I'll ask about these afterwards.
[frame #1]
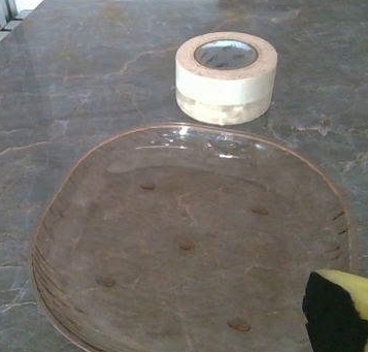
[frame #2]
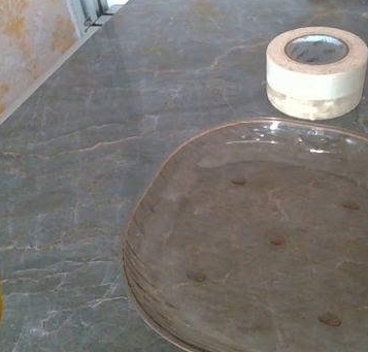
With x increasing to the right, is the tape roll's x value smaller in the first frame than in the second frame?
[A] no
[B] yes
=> [B] yes
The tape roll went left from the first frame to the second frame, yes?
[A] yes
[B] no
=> [B] no
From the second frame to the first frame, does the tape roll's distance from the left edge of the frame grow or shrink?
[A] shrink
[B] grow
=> [A] shrink
